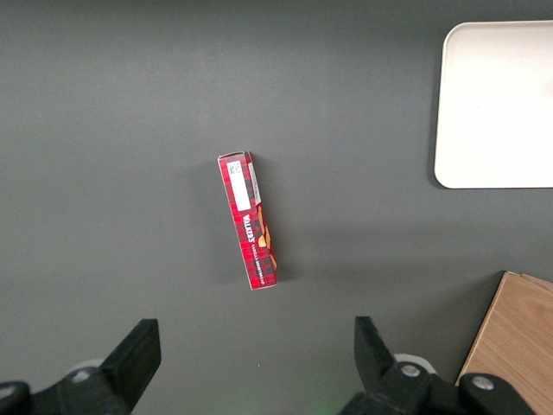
(1) Can you estimate how far the surface at <25, 202> is from the surface at <83, 345>?
Solution: I get 291 mm.
(2) What's the distance from my viewpoint to the surface at <369, 56>?
Solution: Approximately 549 mm.
(3) Please compute the straight-line distance between the surface at <399, 115> and the surface at <70, 124>.
Solution: roughly 562 mm
(4) What distance is there between the surface at <26, 351> and the surface at <369, 56>?
Solution: About 837 mm, straight-line.
(5) Looking at this photo, what's the depth of the surface at <70, 124>?
Solution: About 571 mm from the camera.
